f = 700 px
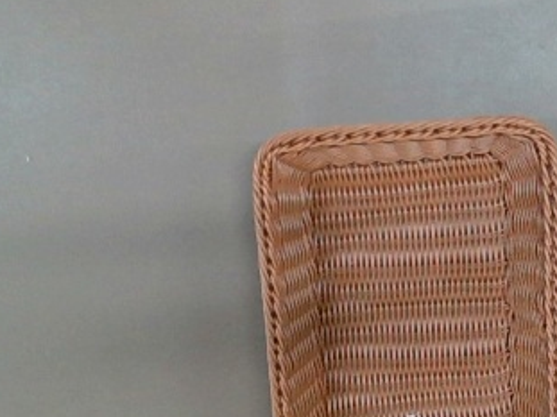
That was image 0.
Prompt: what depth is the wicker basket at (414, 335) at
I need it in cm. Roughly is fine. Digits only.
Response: 60

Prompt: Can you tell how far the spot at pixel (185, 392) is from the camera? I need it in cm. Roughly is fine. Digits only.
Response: 65

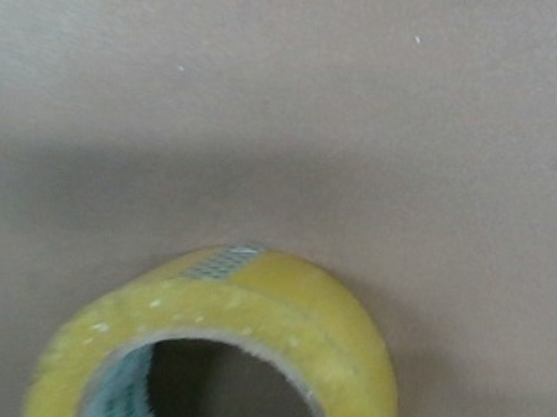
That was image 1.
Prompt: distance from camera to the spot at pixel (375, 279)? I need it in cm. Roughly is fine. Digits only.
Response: 22

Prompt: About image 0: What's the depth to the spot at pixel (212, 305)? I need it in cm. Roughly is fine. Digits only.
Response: 64

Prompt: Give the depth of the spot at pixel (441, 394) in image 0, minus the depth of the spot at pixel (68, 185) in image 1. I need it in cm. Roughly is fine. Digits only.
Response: 36

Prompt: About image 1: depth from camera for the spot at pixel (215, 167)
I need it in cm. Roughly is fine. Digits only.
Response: 23

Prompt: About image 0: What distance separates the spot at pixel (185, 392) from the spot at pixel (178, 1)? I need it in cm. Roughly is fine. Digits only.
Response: 35

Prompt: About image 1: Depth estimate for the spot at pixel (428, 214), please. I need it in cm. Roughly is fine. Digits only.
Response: 22

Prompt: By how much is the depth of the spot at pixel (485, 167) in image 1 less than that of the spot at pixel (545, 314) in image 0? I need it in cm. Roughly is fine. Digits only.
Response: 32

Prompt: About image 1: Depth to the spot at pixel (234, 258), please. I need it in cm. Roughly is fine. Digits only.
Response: 22

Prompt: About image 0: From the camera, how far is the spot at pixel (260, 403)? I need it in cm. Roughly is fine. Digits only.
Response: 64

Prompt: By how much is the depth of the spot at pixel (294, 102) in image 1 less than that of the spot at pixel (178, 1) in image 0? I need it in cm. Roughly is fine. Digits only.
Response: 39

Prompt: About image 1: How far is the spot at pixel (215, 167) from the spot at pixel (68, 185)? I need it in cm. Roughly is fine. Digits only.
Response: 5

